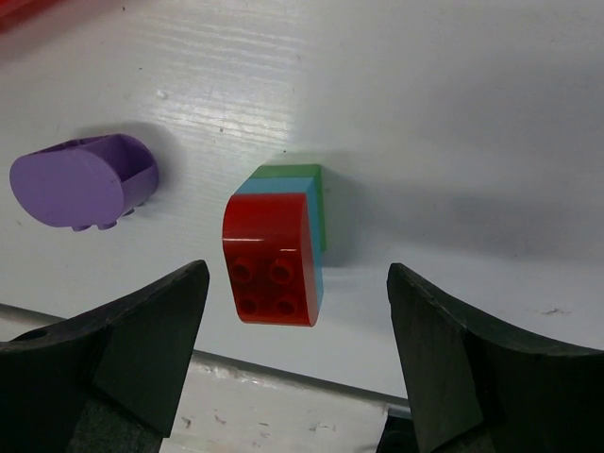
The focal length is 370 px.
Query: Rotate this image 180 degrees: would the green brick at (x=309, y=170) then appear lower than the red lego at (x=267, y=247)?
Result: Yes.
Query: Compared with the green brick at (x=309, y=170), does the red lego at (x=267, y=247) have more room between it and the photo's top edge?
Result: Yes.
